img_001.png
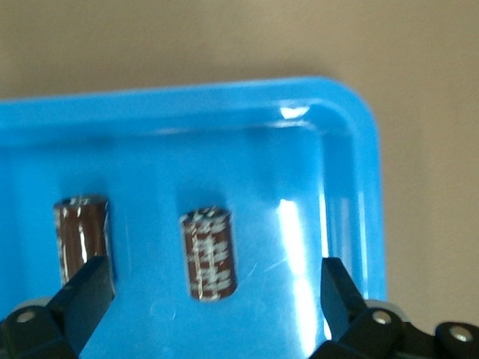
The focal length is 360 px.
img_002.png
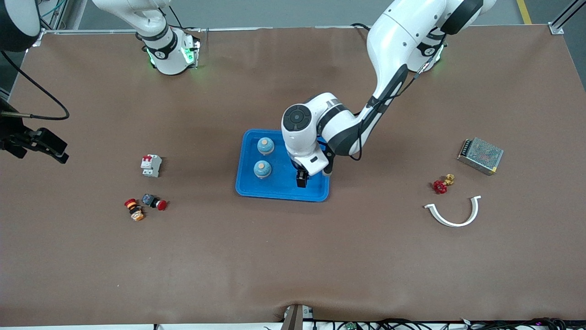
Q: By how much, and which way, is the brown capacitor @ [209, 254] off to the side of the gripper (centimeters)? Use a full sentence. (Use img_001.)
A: The lateral offset of the brown capacitor @ [209, 254] from the gripper fingertips is 0.6cm left.
